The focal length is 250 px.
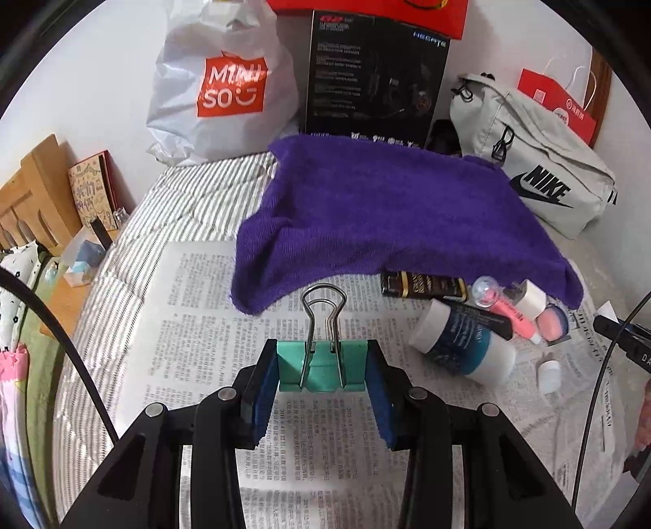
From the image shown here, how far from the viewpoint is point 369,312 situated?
0.596ft

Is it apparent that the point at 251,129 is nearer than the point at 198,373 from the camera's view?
No

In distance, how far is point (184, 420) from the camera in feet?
0.209

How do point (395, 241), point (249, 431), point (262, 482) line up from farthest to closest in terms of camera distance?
point (395, 241)
point (262, 482)
point (249, 431)

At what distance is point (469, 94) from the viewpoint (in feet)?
0.934

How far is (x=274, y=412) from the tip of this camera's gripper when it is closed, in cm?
5.1

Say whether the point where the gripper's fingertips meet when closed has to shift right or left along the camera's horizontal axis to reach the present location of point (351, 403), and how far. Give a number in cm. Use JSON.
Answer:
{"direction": "right", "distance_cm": 1.9}

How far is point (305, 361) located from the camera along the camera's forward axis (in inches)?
4.17

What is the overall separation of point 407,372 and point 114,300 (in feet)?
0.823

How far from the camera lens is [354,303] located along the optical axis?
186mm

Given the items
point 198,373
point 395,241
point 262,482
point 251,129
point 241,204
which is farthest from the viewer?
point 251,129

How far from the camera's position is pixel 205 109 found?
0.767 ft

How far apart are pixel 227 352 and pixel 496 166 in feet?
1.448

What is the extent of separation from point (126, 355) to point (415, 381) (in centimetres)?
21.2

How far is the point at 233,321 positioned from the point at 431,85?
42.4 centimetres

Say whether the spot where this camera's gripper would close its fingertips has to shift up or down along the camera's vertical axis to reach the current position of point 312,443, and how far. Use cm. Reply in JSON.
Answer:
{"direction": "down", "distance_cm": 5.7}

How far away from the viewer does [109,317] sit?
15.9 cm

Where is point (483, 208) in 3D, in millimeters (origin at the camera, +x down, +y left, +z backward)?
(-104, -226, -283)

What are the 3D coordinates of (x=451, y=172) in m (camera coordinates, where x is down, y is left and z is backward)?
(-0.163, -0.193, -0.309)

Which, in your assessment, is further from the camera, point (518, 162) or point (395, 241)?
point (518, 162)

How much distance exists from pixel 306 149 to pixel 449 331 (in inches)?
10.73

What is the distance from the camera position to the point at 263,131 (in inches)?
11.70

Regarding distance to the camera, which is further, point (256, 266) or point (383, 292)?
point (383, 292)

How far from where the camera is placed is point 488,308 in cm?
18.5

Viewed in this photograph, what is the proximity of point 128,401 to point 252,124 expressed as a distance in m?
0.333

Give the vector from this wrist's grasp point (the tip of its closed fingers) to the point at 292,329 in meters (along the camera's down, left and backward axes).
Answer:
(-0.002, 0.020, -0.039)

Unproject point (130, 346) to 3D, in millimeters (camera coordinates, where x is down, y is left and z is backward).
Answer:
(50, 148, -147)
